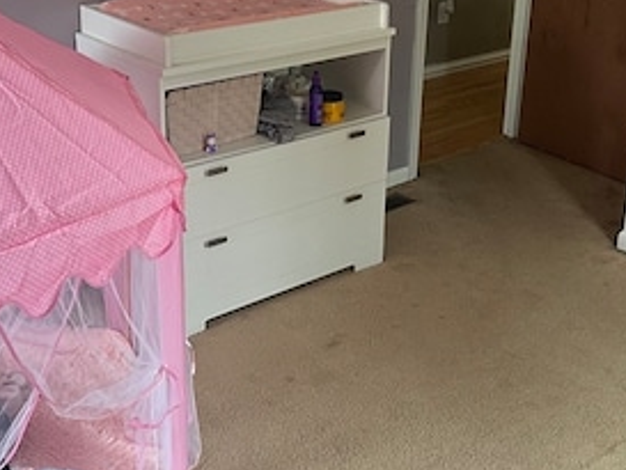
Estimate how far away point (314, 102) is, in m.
3.330
